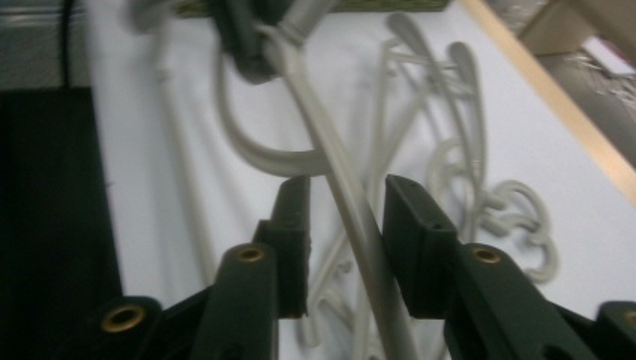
Depth to point <72, 299>, please. Answer: That's 227 mm.
Give me the range from the camera to point <431, 249>. Answer: The depth is 73 mm.
Judge whether point <494, 185> lies more than 440 mm away from the camera. Reply YES or NO. Answer: NO.
Which is closest to the camera between point <335, 63> and point <140, 77>? Answer: It's point <140, 77>.
Could you estimate how far point <236, 80> is from the camera? Answer: 316 mm, roughly.
does point <113, 183> sit further than 500 mm away from the lens
Reply YES or NO. Answer: NO.
Find the distance between point <431, 249> and point <335, 63>. Answer: It comes to 322 mm.
